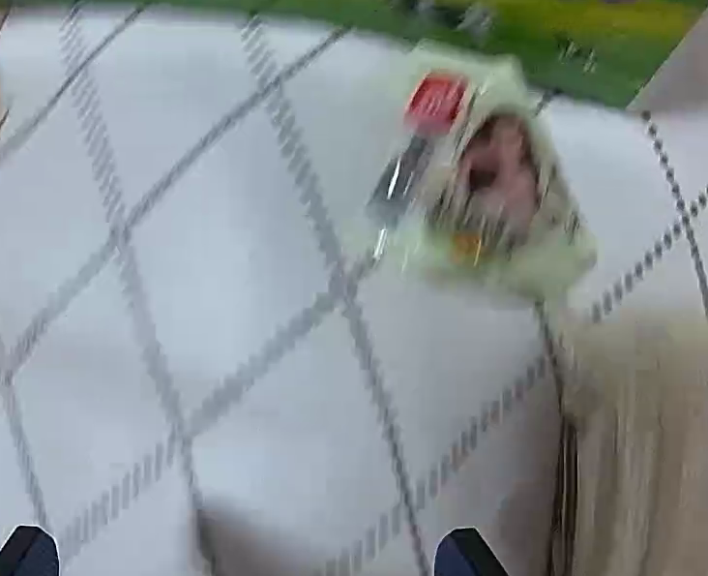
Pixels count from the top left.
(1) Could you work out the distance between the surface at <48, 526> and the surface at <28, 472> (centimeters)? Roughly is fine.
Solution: 2 centimeters
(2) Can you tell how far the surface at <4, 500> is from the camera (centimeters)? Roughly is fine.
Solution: 16 centimeters
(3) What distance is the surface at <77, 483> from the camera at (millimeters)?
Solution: 158 millimeters
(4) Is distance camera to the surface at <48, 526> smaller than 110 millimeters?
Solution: No
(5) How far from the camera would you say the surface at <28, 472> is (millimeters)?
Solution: 158 millimeters
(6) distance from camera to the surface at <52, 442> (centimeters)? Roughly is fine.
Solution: 16 centimeters
